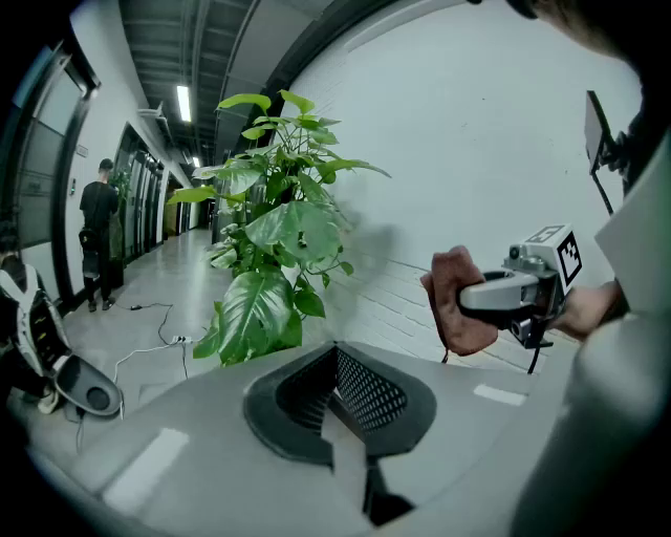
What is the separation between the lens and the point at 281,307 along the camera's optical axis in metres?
0.379

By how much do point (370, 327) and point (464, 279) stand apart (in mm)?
568

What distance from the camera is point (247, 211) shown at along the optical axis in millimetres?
568

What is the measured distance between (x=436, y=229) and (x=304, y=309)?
0.530 metres

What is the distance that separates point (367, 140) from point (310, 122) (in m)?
0.406

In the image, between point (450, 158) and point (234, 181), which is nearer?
point (234, 181)

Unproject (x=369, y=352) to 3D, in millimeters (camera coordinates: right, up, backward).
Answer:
(20, -53, -88)

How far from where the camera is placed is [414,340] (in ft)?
1.689

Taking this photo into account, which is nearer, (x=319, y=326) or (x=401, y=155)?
(x=401, y=155)

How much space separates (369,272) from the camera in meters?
0.661

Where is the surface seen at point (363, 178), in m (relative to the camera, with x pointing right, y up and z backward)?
(0.127, 0.407, -0.677)

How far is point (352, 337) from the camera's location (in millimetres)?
728

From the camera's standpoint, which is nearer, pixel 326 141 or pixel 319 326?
pixel 326 141

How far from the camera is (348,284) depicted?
29.45 inches

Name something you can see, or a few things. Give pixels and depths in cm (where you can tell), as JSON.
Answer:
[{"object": "person", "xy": [100, 231]}, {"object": "cloth", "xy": [452, 301], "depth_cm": 16.0}, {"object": "plant", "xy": [275, 241]}]

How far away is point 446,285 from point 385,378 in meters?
0.146

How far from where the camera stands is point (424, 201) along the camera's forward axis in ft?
1.603

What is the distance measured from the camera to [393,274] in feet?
1.908
